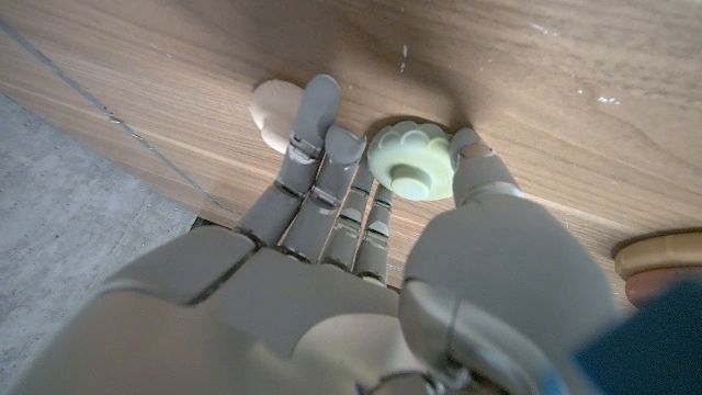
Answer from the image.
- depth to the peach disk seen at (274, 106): 14 cm
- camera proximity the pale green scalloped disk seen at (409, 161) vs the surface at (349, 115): the pale green scalloped disk seen at (409, 161)
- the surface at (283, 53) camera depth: 13 cm
